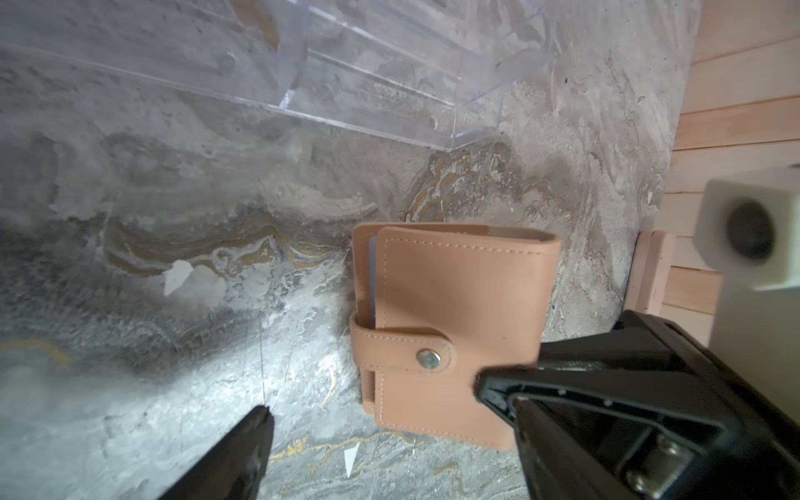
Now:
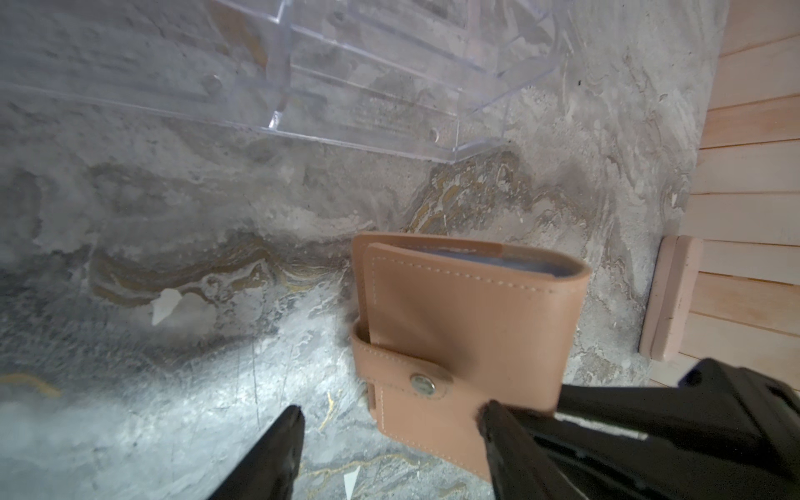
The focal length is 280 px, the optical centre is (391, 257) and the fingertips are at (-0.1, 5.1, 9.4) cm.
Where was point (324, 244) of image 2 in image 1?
[329, 223]
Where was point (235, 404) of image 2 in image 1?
[242, 377]
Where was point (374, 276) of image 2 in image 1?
[386, 257]
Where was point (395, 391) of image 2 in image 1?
[398, 373]
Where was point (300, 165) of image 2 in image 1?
[308, 145]
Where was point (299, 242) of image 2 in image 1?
[306, 220]
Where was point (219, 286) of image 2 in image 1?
[229, 260]
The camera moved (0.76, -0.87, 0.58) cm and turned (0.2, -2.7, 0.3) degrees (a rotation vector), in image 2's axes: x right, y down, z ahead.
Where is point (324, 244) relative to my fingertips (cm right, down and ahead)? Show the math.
Match in image 1: (329, 223)
Lens distortion: small
Corrected for the turn = (329, 223) rotated by (-0.2, 2.7, -0.3) degrees = (343, 225)
Parallax in x = 343 − 324 = 19 px
Pixels from centre = 343 − 391 = -48 px
Depth = (focal length × move right − pixels from centre × move ahead) / parallax = (280 × 0.76 − (-48) × 0.58) / 19 = (212.8 − (-27.84)) / 19 = 240.64 / 19 = 12.7 cm
Right of the camera = (x − centre x) × depth / focal length = (324 − 391) × 12.7 / 280 = -3.0 cm
Down from the camera = (y − centre y) × depth / focal length = (244 − 257) × 12.7 / 280 = -0.6 cm
From the fingertips = (right, down, depth) − fingertips = (-3.0, -0.6, 12.7) − (-0.1, 5.1, 9.4) = (-2.9, -5.7, 3.3) cm
Would closing now pinch that exact spot? no
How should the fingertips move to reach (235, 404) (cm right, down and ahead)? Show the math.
Match in image 1: (242, 377)
Lens distortion: small
Corrected for the turn = (242, 377) rotated by (-0.2, 2.7, -0.3) degrees = (259, 376)
Parallax in y = 376 − 404 = -28 px
Pixels from centre = 376 − 257 = 119 px
Depth = (focal length × move down − pixels from centre × move ahead) / parallax = (280 × (-0.87) − 119 × 0.58) / (-28) = (-243.6 − 69.02) / (-28) = -312.62 / (-28) = 11.2 cm
Right of the camera ≈ -6.2 cm
Down from the camera ≈ 5.5 cm
From the fingertips = (right, down, depth) − fingertips = (-6.2, 5.5, 11.2) − (-0.1, 5.1, 9.4) = (-6.1, 0.4, 1.8) cm
Would closing now pinch that exact spot? no
